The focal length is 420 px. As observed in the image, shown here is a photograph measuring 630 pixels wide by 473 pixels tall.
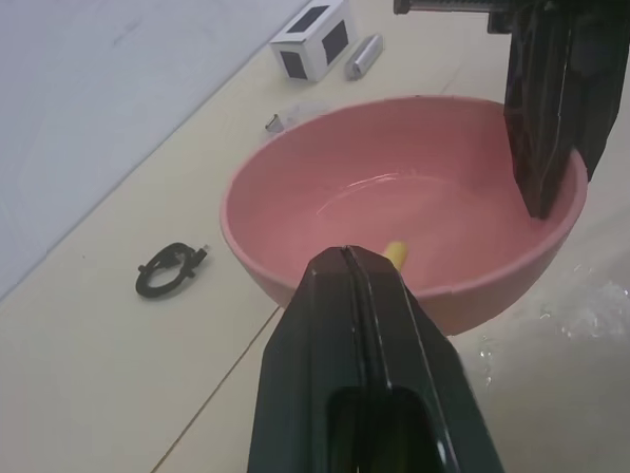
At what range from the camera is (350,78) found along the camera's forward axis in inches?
20.75

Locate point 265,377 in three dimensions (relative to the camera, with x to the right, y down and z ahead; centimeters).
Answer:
(-0.7, 2.1, 6.2)

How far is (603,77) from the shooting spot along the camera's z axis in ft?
0.397

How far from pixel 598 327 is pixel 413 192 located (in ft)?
0.472

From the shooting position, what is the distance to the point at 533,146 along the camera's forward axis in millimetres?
138

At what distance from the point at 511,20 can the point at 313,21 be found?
46.3cm

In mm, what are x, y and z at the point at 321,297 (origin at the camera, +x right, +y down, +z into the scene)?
(1, 10, 69)

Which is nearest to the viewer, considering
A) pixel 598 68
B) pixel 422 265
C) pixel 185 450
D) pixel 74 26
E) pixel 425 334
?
pixel 425 334

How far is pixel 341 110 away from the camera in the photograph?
21.1 centimetres

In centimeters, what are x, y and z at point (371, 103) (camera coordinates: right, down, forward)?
(2.8, -6.6, 20.8)

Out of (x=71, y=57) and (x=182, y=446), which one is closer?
(x=182, y=446)

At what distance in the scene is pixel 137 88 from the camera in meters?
0.592

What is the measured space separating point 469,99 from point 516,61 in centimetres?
4.5

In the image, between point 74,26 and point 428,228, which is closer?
point 428,228

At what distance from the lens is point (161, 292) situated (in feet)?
1.311

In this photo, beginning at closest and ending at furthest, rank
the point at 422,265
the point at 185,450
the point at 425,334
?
1. the point at 425,334
2. the point at 422,265
3. the point at 185,450

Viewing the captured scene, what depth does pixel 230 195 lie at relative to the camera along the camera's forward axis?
176 millimetres

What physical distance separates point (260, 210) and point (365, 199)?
5.5cm

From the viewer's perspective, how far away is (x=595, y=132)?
0.425 ft

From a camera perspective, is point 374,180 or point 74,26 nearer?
point 374,180

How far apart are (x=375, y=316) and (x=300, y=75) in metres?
0.579

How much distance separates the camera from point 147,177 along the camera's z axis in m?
0.589

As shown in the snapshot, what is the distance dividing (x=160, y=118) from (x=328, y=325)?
64.3 centimetres
